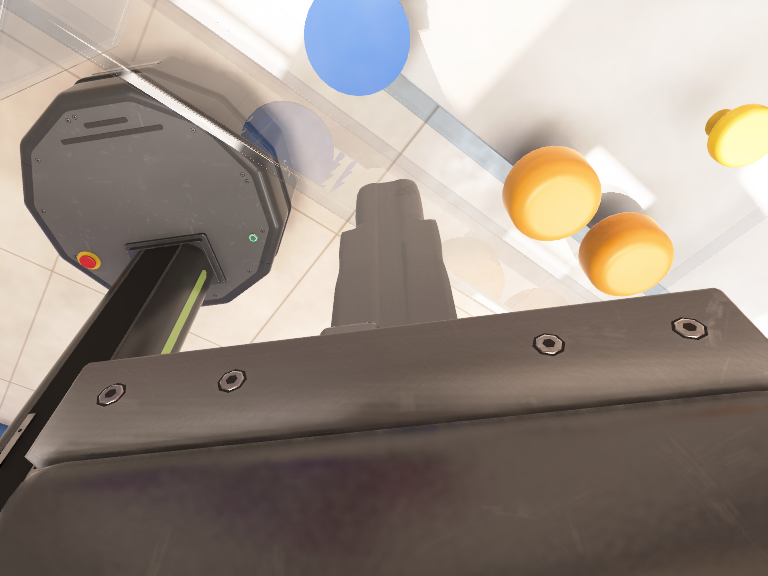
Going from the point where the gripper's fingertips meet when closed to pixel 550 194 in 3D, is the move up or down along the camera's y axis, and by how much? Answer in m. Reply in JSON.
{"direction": "up", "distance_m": 0.035}

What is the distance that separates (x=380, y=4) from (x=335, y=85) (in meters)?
0.05

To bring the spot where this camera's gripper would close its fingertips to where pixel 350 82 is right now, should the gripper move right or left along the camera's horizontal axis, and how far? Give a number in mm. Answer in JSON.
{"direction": "left", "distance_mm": 24}

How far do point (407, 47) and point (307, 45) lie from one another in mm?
62

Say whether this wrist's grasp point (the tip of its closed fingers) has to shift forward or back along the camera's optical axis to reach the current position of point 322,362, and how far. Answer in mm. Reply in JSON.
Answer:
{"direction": "back", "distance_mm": 86}

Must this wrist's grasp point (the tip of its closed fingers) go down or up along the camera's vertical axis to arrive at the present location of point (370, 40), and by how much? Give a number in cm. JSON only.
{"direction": "up", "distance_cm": 12.5}

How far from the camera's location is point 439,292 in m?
0.10

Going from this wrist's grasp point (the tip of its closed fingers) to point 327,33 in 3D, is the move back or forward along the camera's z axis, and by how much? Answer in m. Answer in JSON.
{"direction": "forward", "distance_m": 0.122}

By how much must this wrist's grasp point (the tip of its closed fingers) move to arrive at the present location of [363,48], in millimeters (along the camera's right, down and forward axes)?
(-15, -122, 128)

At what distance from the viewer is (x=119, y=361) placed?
3.25 inches

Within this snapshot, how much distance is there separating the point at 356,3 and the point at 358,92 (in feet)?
0.17

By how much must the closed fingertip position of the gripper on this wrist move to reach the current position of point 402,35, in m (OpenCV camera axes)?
(0.009, -0.128, 0.124)

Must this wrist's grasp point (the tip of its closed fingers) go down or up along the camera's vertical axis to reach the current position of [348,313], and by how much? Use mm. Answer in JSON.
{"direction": "down", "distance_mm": 34}

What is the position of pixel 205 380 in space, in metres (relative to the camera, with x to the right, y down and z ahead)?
(-0.029, 0.015, 0.076)

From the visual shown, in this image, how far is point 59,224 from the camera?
96.2cm

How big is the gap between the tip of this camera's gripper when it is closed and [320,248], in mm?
1175

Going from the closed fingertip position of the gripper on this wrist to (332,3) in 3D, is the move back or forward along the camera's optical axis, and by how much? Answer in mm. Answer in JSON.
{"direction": "forward", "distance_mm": 113}

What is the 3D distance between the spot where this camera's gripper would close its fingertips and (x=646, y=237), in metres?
0.26

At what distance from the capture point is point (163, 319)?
0.81 m

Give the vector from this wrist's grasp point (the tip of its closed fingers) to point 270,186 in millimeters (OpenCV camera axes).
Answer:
(-232, -177, 774)
